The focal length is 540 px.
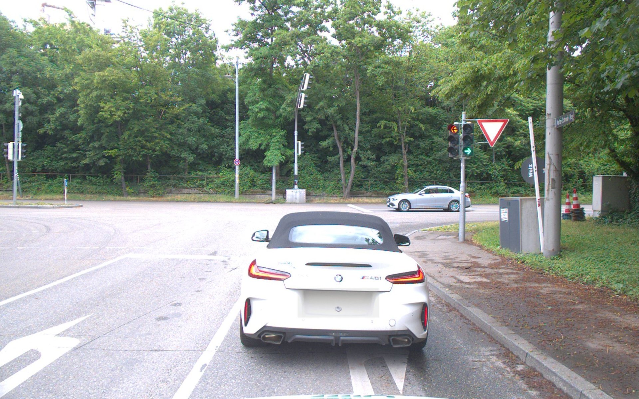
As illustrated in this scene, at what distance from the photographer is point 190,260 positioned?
452 inches

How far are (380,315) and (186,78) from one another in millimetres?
37332

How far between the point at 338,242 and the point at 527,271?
5.84 m

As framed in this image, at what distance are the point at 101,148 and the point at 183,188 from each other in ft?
20.9

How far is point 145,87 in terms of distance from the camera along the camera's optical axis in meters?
39.7

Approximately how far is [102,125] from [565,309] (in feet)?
124

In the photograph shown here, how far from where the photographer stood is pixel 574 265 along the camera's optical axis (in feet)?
32.4

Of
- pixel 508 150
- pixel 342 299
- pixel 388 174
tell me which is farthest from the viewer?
pixel 508 150

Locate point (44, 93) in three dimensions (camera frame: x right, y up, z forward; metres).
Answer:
(-19.94, 6.94, 38.26)

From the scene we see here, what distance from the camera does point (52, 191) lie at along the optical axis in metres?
39.9

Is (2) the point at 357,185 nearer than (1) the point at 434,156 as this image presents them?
No

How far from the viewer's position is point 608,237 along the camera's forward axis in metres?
13.7

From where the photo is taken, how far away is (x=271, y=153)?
1563 inches

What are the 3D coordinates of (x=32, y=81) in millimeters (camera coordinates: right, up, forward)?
(-21419, 8024, 39400)

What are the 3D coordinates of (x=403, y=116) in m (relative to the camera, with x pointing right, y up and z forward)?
(5.79, 5.60, 39.37)

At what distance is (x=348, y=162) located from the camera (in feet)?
138

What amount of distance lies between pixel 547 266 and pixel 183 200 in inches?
1261

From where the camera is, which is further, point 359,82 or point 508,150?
point 508,150

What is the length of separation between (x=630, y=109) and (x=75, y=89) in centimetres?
3337

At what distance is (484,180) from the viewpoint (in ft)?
153

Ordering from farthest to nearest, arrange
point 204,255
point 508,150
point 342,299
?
point 508,150
point 204,255
point 342,299

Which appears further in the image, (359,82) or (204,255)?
(359,82)

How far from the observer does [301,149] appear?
3959 centimetres
